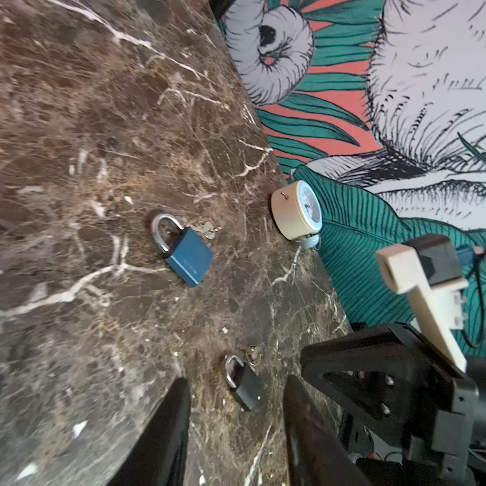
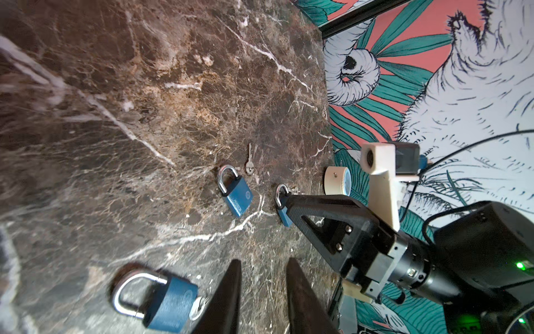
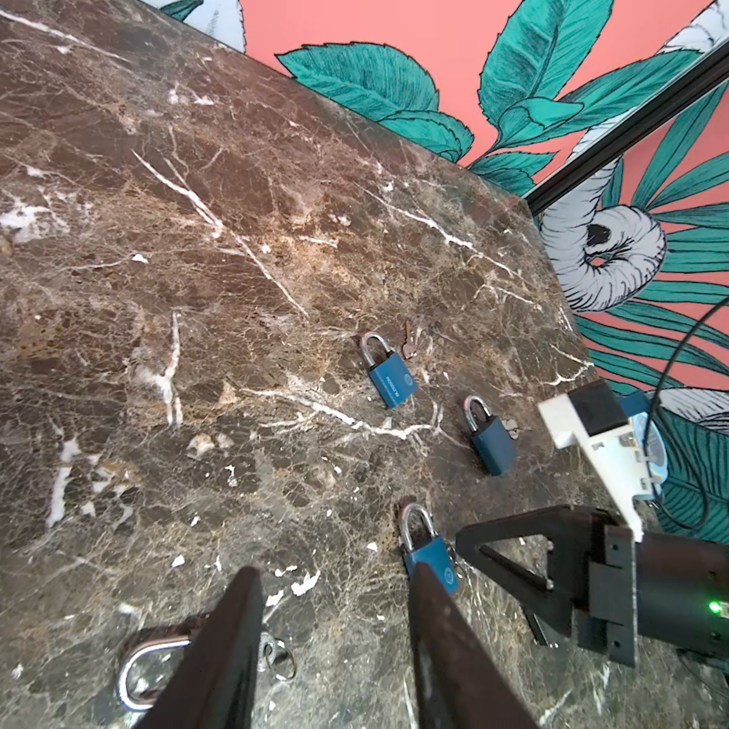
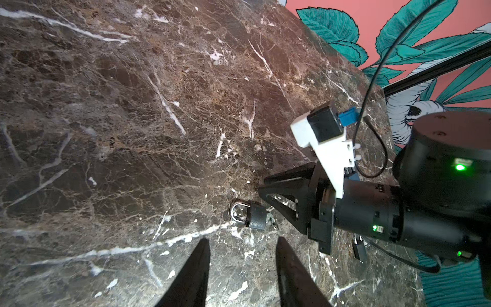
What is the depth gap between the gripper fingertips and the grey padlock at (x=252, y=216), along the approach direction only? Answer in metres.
about 0.120 metres
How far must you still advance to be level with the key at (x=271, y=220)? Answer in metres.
about 0.138 metres
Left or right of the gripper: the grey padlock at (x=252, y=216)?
right
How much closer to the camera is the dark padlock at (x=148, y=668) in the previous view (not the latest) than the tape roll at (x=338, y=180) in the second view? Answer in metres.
0.292 metres
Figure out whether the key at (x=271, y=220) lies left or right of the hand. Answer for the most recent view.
right
